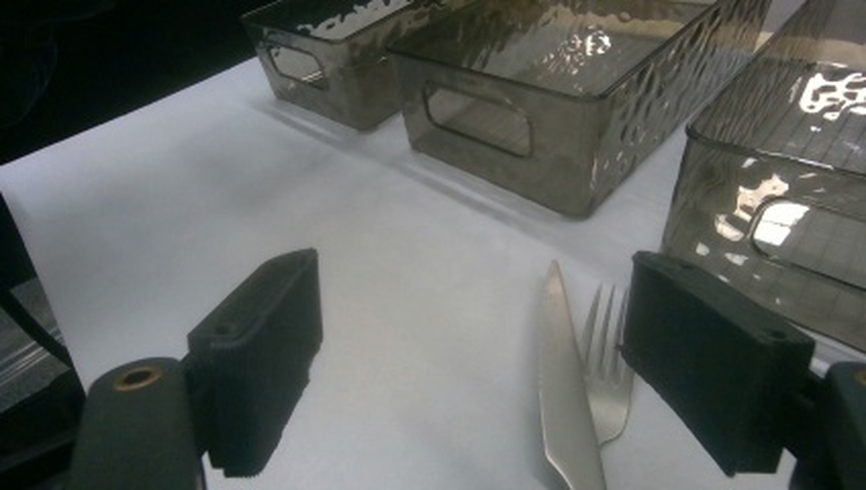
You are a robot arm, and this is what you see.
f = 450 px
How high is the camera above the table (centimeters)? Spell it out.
eighteen centimetres
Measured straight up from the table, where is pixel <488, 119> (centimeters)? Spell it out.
four centimetres
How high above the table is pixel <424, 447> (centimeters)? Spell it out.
zero centimetres
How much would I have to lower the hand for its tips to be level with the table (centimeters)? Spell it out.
ten centimetres
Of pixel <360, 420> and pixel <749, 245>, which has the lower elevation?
pixel <360, 420>
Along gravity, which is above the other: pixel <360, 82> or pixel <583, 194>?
pixel <360, 82>
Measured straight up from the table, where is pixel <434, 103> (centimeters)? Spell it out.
five centimetres
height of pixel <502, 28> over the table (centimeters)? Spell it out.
five centimetres
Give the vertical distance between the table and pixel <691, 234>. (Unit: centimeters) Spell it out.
three centimetres
